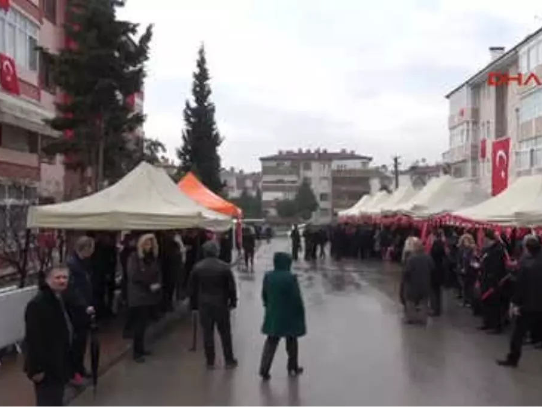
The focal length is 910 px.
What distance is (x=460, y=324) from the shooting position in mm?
18173

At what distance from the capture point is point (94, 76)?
24.3 metres

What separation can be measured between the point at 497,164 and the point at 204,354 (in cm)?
2114

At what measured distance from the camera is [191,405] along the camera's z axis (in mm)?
10317

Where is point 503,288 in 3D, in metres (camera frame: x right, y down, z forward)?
(4.18, 1.53, 16.34)

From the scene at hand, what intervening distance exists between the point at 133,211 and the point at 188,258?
6346 millimetres

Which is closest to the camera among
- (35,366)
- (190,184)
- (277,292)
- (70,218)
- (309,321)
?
(35,366)

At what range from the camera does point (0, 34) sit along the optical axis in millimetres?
28060

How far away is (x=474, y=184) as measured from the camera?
3254 cm

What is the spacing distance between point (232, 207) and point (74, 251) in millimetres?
16204

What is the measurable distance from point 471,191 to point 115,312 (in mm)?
15879

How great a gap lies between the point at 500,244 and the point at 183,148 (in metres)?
55.2

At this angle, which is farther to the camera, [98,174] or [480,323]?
[98,174]

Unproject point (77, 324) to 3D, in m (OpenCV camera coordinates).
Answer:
(-2.04, 1.28, 9.67)

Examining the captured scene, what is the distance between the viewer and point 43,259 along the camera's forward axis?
1920cm

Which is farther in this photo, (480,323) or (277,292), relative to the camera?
(480,323)

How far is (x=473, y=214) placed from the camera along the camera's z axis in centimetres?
1982

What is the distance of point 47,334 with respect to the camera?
283 inches

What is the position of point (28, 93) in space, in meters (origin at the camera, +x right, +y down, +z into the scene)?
(-8.30, -3.76, 31.20)

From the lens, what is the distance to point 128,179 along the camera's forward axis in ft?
58.6

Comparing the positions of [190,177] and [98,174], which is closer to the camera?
[98,174]

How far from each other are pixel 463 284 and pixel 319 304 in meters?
3.58

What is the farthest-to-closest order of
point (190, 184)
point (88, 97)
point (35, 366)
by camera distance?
point (190, 184), point (88, 97), point (35, 366)
